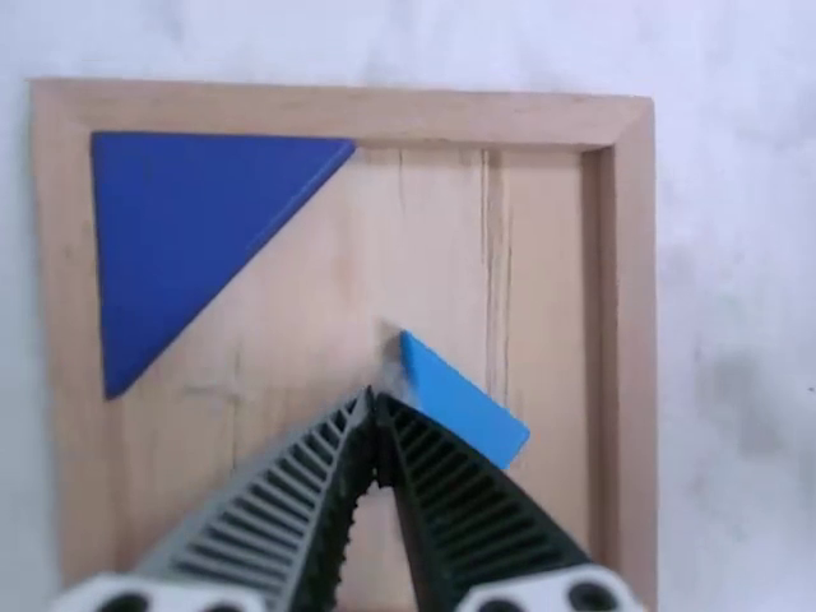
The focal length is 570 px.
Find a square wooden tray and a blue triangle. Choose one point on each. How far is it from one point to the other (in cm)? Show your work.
Square wooden tray: pixel (486, 223), depth: about 12.6 cm
Blue triangle: pixel (449, 398), depth: about 12.3 cm
Difference in the image plane: about 3.9 cm
Depth difference = 12.6 - 12.3 = 0.3 cm
Straight-line distance = sqrt(difference in the image plane^2 + depth difference^2) = sqrt(3.9^2 + 0.3^2) = 3.9 cm
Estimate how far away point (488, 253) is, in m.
0.126
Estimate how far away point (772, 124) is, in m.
0.138
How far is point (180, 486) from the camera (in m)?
0.119
